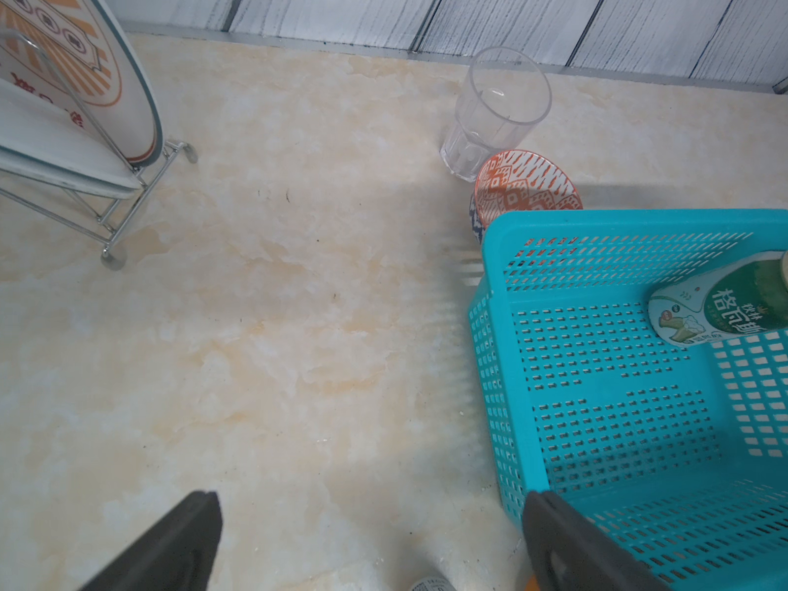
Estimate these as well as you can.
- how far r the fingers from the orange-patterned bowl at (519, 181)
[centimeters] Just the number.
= 34.2
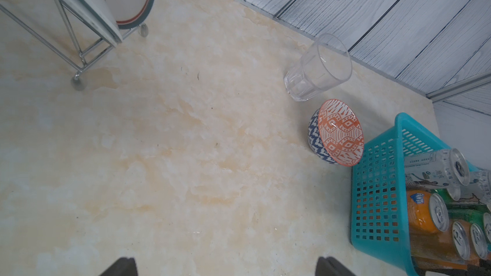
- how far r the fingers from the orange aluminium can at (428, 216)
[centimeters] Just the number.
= 39.8
